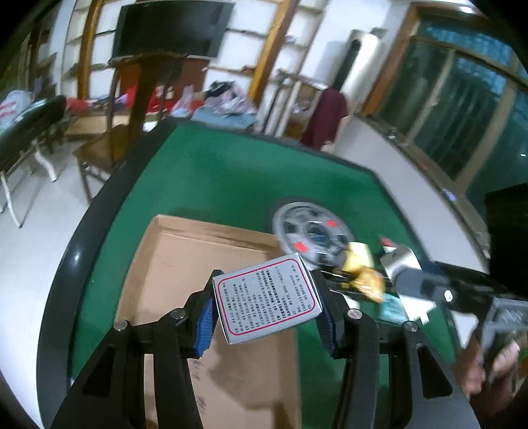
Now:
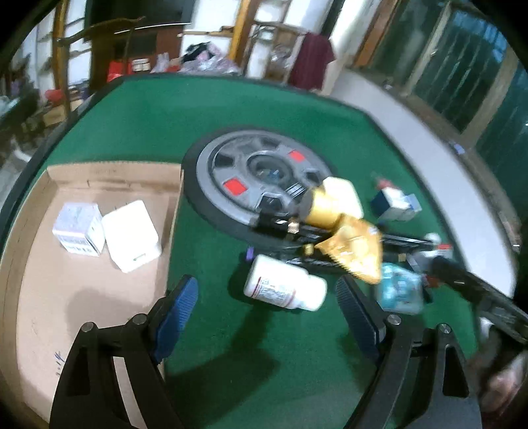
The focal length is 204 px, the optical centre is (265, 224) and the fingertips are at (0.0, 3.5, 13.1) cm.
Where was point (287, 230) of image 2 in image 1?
[332, 274]
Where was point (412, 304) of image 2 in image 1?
[400, 316]
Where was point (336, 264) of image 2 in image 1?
[357, 293]
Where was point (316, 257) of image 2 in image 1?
[347, 289]
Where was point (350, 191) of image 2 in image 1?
[365, 251]
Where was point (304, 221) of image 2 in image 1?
[341, 270]
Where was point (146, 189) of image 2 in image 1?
[248, 246]
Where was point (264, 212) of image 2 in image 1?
[319, 264]
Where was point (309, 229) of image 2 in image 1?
[344, 274]
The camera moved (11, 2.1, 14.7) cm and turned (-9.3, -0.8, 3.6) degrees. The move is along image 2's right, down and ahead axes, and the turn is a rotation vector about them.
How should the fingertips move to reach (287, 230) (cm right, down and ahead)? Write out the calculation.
In image 1: (332, 274)
Lens distortion: too large to triangulate
Depth ≈ 20.1 cm
Right of the camera = (x − centre x) × depth ÷ focal length = (287 − 265) × 20.1 ÷ 204 = 2.2 cm
Down from the camera = (y − centre y) × depth ÷ focal length = (230 − 224) × 20.1 ÷ 204 = 0.6 cm
From the fingertips = (right, down, depth) − fingertips = (2.2, 0.6, 20.1) − (0.0, 3.5, 13.1) = (2.2, -2.9, 7.0) cm
Between the fingers? no
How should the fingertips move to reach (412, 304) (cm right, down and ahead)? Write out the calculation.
In image 1: (400, 316)
Lens distortion: too large to triangulate
Depth ≈ 18.3 cm
Right of the camera ≈ 17.8 cm
Down from the camera ≈ 9.6 cm
From the fingertips = (right, down, depth) − fingertips = (17.8, 9.6, 18.3) − (0.0, 3.5, 13.1) = (17.8, 6.1, 5.2) cm
Between the fingers? no
